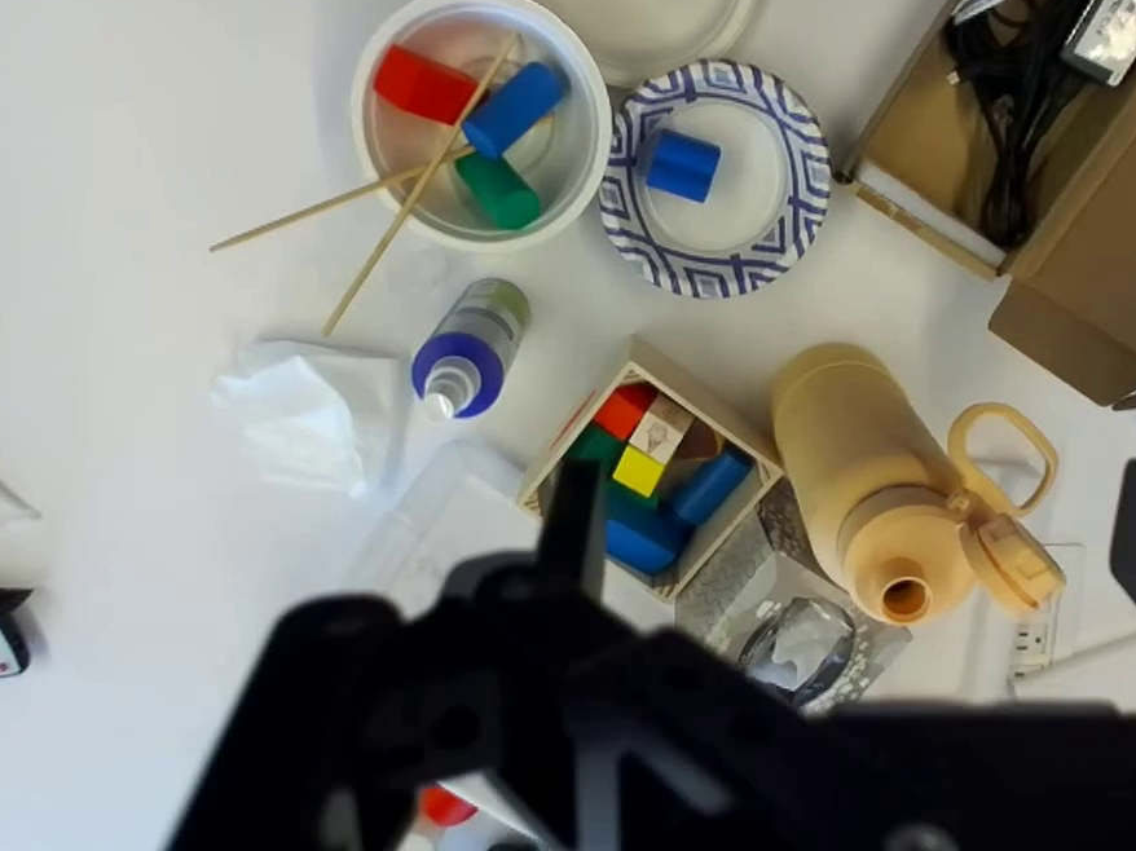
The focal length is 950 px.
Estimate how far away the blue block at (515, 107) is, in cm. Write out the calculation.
Real size ≈ 6.7 cm
Edge pixels: (474, 146), (554, 71)
Size in pixels = √((554 − 474)² + (146 − 71)²) = 110 px
Distance = focal length × real size / size in pixels = 950 × 6.7 / 110 = 57.9 cm
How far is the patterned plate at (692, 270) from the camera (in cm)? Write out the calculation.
Real size ≈ 14.8 cm
Edge pixels: (692, 297), (742, 63)
Size in pixels = √((742 − 692)² + (297 − 63)²) = 239 px
Distance = focal length × real size / size in pixels = 950 × 14.8 / 239 = 58.8 cm
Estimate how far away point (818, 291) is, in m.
0.661
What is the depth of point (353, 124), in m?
0.550
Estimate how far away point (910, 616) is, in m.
0.487
